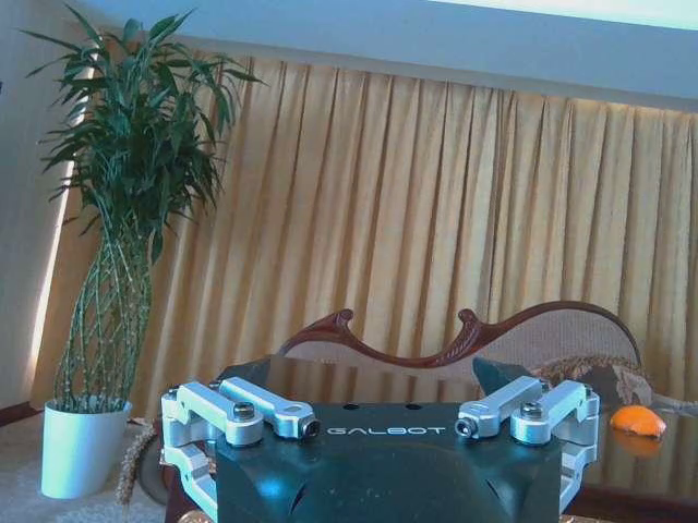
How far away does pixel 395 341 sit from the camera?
2512 mm

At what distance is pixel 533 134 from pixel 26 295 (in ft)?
10.21

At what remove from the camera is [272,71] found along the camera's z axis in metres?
2.66

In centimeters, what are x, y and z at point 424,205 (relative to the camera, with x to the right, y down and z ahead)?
(44.4, -36.9, 256.4)

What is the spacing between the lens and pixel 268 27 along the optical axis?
7.285 ft

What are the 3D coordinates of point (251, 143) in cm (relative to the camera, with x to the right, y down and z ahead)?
(-60.6, -75.8, 262.1)

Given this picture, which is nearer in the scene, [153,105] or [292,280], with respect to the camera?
[153,105]

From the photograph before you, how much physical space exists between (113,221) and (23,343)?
3.930ft

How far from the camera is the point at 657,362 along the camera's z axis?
8.163ft

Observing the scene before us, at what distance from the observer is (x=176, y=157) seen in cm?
185.9

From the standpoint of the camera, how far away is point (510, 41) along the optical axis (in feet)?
6.71

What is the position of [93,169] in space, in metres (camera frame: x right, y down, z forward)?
(-1.081, -0.411, 1.790)

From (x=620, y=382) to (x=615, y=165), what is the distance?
1545 millimetres

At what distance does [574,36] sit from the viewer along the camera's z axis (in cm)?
194.1

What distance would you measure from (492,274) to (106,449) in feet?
7.03

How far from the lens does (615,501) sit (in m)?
0.37

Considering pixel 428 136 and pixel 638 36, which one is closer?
pixel 638 36

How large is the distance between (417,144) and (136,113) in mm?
1541

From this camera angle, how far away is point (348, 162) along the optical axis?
2603mm

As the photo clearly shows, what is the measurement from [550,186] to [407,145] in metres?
0.91
